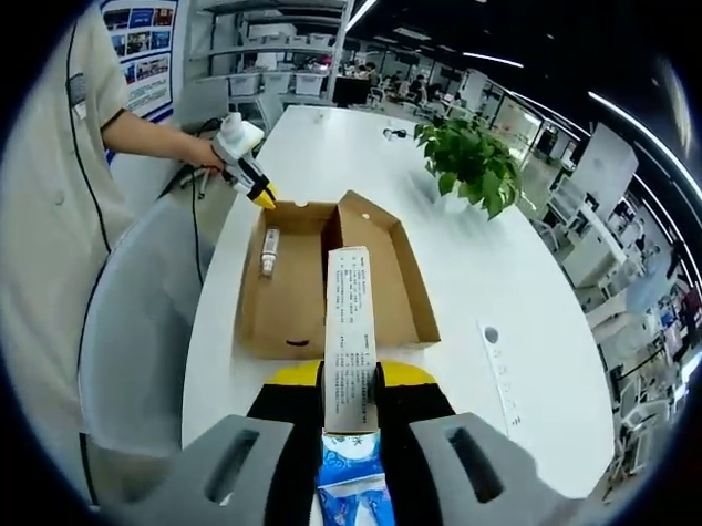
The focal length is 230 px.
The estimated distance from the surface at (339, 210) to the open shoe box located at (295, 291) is 180 millimetres.
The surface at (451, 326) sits 433 millimetres from the camera.
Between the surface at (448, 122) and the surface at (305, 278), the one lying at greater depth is the surface at (448, 122).
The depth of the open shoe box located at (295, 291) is 421 millimetres.
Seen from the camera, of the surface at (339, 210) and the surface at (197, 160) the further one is the surface at (339, 210).
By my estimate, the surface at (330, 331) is 120 millimetres from the camera.
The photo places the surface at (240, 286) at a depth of 408 millimetres.
